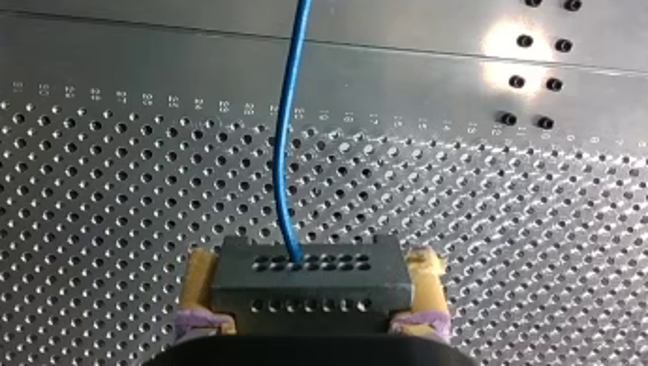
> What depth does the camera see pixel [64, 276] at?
497mm from the camera.
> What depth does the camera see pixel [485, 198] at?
490mm from the camera.
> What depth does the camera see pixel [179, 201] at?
480mm from the camera.
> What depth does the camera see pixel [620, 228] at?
504mm from the camera.
